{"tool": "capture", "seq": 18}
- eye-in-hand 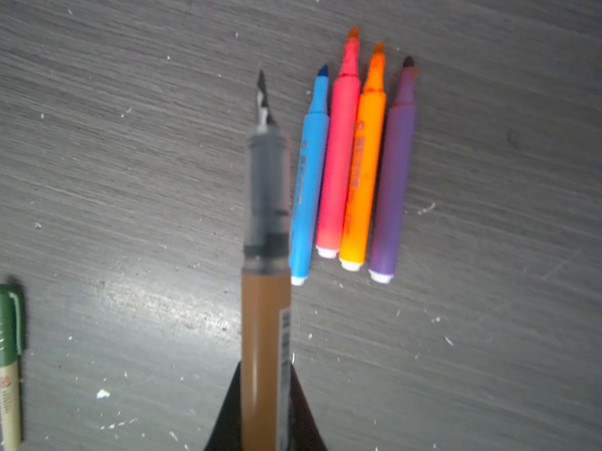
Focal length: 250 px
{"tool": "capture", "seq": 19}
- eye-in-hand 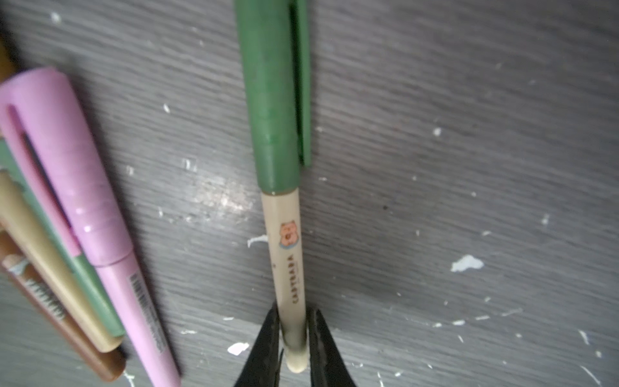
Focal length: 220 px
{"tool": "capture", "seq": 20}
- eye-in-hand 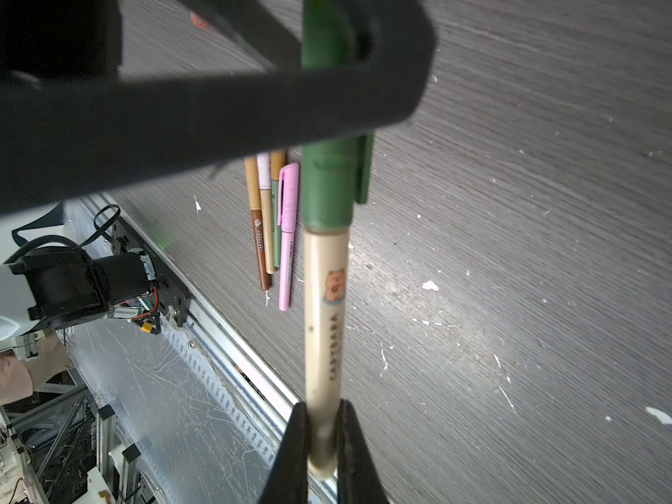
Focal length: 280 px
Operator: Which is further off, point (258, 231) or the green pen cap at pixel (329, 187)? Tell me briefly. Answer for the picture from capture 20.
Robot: Point (258, 231) sits farther back.
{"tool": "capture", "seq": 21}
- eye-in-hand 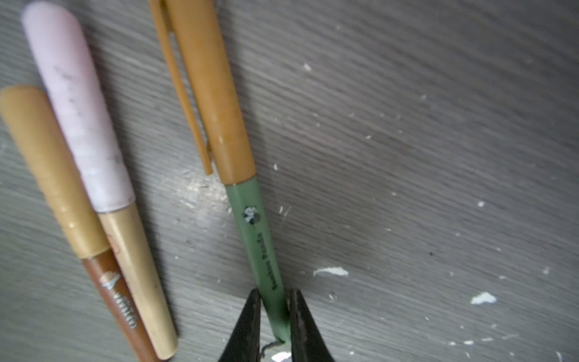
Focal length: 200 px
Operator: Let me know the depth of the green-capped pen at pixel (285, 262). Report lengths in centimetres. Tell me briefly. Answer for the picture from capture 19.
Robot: Approximately 7 cm.
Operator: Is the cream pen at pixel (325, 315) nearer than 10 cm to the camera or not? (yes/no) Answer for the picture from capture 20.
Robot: Yes
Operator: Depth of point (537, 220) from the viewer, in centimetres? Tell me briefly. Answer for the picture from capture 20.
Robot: Around 17 cm.
